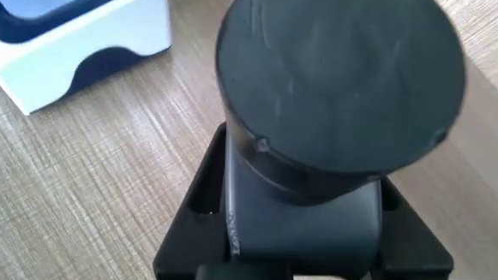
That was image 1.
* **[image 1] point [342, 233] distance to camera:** 0.069 metres.
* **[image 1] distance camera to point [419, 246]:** 0.075 metres.
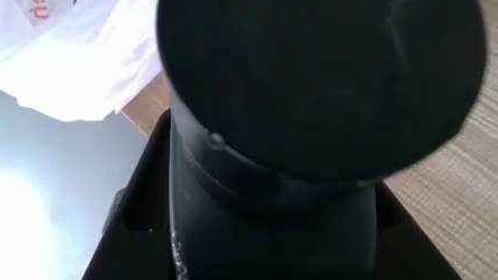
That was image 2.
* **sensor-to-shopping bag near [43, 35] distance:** 0.237 metres.
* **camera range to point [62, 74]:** 0.263 metres.
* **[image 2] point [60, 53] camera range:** 0.251 metres.
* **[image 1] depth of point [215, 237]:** 0.075 metres.
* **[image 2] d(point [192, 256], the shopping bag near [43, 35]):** 0.233 metres.
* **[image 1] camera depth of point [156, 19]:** 0.181 metres.
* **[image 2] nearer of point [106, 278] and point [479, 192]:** Point [106, 278].
